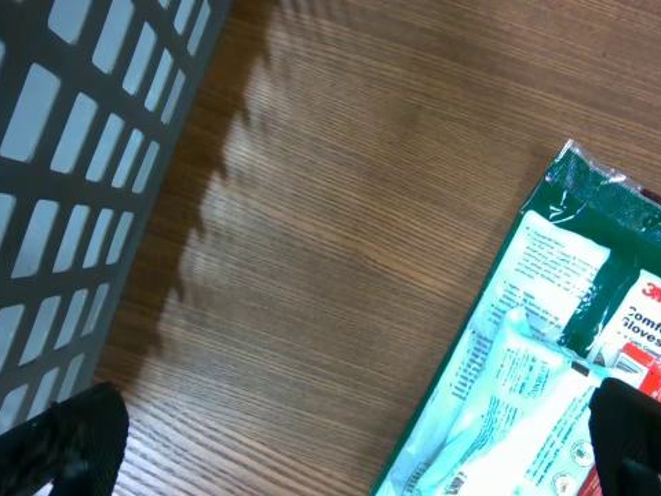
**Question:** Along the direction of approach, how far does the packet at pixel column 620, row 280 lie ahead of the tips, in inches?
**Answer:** 5.9 inches along the approach axis.

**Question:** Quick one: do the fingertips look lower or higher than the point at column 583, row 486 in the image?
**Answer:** In the image, the fingertips appear higher than the point at column 583, row 486.

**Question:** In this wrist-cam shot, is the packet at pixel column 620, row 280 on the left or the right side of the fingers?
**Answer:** Right, I think.

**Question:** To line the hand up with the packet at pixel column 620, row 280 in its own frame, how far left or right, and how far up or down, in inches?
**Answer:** It's 5.9 inches right and 2.2 inches down.

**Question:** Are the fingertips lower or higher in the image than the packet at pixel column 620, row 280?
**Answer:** The fingertips are lower in the image.

